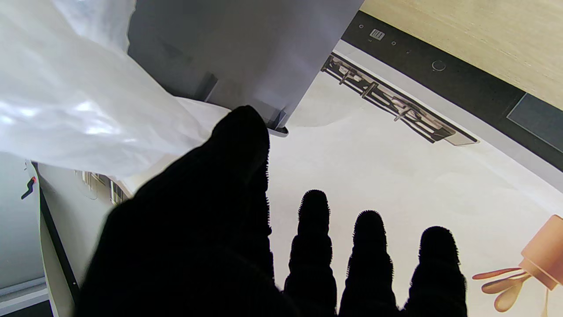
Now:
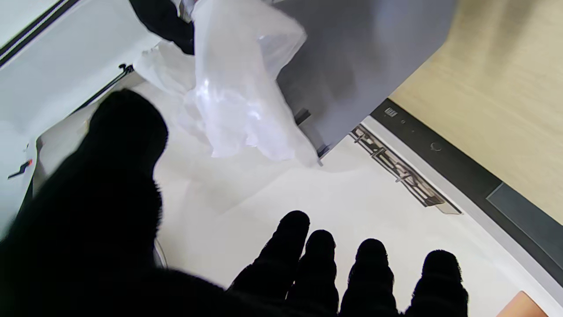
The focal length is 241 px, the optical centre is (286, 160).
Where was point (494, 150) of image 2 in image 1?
[512, 57]
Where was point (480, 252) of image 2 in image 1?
[502, 181]
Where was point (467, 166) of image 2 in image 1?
[479, 82]
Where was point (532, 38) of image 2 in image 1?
out of view
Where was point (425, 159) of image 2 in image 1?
[427, 84]
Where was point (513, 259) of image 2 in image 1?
[543, 182]
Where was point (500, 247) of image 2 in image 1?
[527, 172]
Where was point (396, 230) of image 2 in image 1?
[401, 176]
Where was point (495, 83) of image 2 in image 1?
out of view
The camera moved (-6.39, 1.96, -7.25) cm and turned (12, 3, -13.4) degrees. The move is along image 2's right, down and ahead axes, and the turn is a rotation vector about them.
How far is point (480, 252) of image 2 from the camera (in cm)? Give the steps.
In image 1: (502, 181)
Lens distortion: small
Without the rotation = (502, 181) rotated by (-12, -3, 13.4) degrees = (476, 281)
Disparity in y = 281 - 252 = 29 px
Pixels from centre = 281 - 160 = 121 px
Depth = (focal length * move down - pixels from centre * move ahead) / disparity = (241 * 1.96 - 121 * (-7.25)) / 29 = (472.36 - (-877.25)) / 29 = 1349.61 / 29 = 46.5 cm
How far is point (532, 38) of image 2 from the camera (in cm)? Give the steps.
In image 1: out of view, so can't triangulate
Depth by eye: about 24.0 cm
